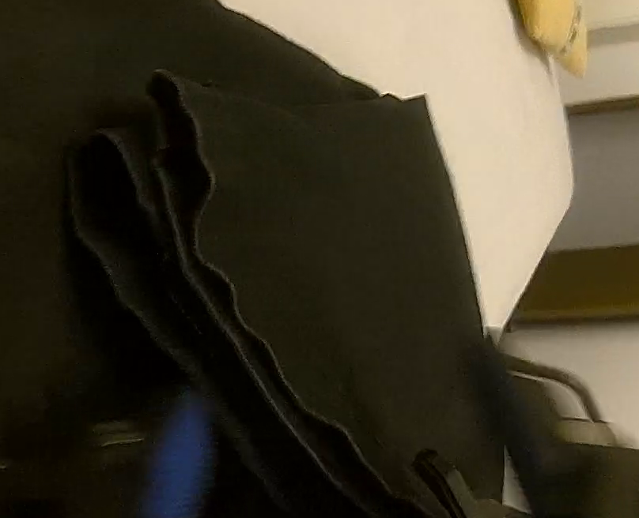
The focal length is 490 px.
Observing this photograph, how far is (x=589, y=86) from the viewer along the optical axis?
2363 mm

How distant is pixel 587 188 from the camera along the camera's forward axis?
2740 mm

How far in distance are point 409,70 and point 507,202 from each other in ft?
1.027

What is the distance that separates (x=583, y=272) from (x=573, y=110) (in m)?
1.104

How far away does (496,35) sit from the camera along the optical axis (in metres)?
0.679

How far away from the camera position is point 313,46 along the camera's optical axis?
0.269 meters

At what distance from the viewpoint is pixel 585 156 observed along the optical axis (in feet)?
8.749

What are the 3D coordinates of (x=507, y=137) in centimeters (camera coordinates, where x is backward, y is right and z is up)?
(-65.5, 27.3, 17.5)

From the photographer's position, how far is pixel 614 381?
59.73 inches

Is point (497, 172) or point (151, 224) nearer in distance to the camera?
point (151, 224)

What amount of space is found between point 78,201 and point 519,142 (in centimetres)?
73.3

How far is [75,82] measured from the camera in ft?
0.472

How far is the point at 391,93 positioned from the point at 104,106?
0.821ft

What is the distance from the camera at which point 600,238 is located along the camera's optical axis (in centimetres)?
277.0

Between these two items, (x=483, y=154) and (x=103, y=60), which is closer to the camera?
(x=103, y=60)

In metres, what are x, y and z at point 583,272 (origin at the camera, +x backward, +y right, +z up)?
(-2.062, 1.242, -0.087)

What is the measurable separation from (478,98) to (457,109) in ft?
0.307

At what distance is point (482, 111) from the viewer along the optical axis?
55.7 cm

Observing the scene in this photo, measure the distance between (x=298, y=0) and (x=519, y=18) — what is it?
2.826ft

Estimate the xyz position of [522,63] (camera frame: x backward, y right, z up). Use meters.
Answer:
(-0.849, 0.401, 0.385)
